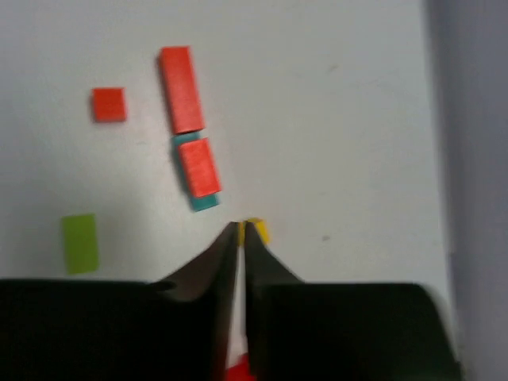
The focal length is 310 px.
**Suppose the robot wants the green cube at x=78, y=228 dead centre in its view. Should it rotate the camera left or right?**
left

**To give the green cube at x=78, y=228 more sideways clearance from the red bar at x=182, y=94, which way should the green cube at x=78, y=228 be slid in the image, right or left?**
left

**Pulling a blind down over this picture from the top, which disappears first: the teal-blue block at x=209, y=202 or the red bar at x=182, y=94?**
the red bar

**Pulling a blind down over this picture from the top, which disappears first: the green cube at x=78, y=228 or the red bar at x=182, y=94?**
the red bar

